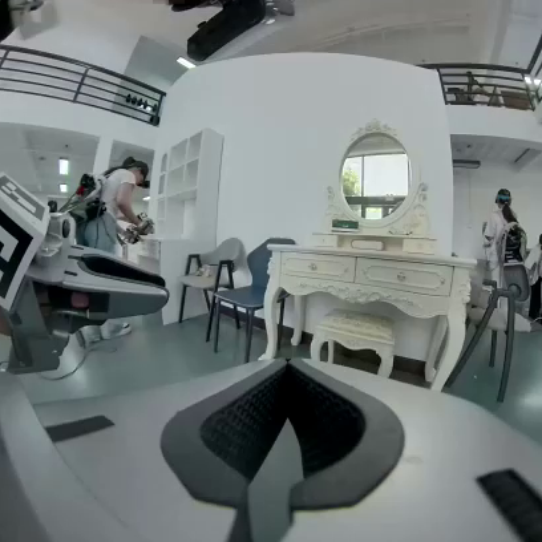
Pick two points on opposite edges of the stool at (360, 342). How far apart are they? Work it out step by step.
Real size ≈ 32.1 cm
Opposite edges: (313, 331), (394, 350)
Apparent size = √((394 - 313)² + (350 - 331)²) = 83 px
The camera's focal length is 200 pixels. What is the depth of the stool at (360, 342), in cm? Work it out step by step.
Depth = focal length · real size / apparent size = 200 · 32.1 / 83 = 77.3 cm
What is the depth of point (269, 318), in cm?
95.3
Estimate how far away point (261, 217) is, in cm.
133.5
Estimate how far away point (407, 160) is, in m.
0.89
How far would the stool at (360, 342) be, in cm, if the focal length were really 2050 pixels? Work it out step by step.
Depth = focal length · real size / apparent size = 2050 · 32.1 / 83 = 792.8 cm
